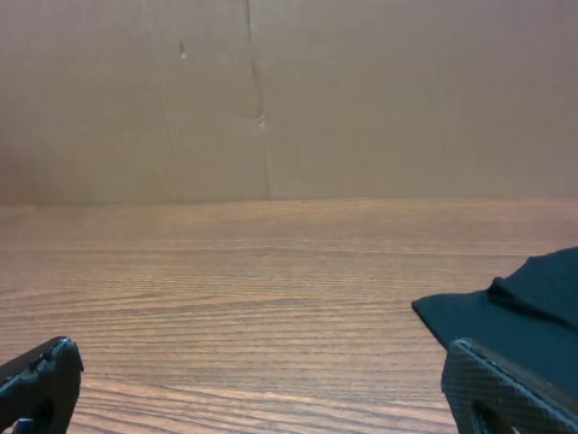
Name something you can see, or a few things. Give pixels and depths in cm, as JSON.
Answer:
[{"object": "sleeve", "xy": [566, 300], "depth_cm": 37.0}, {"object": "brown wall", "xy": [265, 98], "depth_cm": 57.1}]

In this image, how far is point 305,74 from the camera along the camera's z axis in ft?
1.807

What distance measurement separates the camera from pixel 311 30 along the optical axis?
1.716 feet

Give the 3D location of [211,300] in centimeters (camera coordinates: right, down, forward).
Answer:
(-8.4, 9.0, 41.5)

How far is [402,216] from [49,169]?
596 mm

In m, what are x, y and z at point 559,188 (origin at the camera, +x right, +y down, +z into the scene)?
(0.396, -0.042, 0.598)

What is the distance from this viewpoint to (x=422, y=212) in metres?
0.573

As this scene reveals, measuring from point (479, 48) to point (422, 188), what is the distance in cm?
20.4

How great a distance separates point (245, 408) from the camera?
295mm

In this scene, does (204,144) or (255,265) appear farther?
(204,144)

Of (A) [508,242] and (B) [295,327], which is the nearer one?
(B) [295,327]

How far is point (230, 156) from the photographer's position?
61.7cm

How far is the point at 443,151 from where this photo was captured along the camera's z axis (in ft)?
1.926

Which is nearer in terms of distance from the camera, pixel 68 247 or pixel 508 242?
pixel 508 242

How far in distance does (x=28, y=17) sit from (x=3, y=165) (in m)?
0.270

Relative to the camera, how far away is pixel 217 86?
0.567 m

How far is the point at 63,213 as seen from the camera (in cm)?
65.2

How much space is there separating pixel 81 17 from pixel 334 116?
15.39 inches
